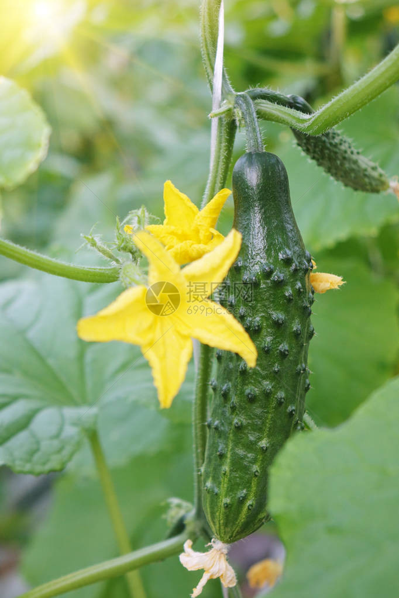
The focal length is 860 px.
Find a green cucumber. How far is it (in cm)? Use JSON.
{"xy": [275, 340], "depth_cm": 24.0}
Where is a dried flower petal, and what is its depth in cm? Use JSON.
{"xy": [264, 573], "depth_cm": 32.0}
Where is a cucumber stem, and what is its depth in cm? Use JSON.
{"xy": [250, 123], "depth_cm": 24.4}
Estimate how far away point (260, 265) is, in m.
0.24
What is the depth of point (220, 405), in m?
0.25
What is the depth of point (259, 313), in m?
0.24
